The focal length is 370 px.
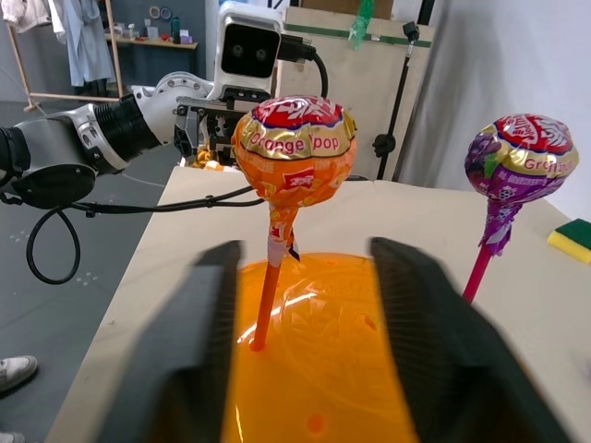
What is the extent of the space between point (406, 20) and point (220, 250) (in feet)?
3.60

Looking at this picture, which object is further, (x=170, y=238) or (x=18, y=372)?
(x=18, y=372)

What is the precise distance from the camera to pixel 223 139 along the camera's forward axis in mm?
273

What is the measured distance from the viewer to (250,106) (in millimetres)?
275

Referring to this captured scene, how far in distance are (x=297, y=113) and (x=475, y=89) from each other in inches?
42.46

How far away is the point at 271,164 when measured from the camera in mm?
132

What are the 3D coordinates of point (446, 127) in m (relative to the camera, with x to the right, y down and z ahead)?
(0.502, -0.301, 1.165)

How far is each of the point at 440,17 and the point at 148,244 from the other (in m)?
1.19

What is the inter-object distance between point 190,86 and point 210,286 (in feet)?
0.94

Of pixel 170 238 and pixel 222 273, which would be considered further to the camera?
pixel 170 238

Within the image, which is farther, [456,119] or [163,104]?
[456,119]

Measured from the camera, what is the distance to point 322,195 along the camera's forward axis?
0.14 meters

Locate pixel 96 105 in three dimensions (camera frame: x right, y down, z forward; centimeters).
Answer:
(-17.8, -10.7, 33.2)

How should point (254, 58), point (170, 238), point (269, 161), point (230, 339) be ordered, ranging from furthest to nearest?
point (170, 238) → point (254, 58) → point (269, 161) → point (230, 339)

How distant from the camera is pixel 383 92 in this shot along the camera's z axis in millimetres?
1048

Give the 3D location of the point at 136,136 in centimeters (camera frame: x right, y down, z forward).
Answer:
(-14.1, -7.8, 33.1)

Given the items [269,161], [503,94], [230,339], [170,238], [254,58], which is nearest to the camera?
[230,339]

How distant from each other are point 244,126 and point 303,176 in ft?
0.10

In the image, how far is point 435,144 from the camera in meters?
1.23

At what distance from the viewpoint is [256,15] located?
0.25 m

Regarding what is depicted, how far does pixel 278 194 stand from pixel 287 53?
0.601 ft

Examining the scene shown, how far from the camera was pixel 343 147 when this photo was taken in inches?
5.32

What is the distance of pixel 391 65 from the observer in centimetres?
100.6
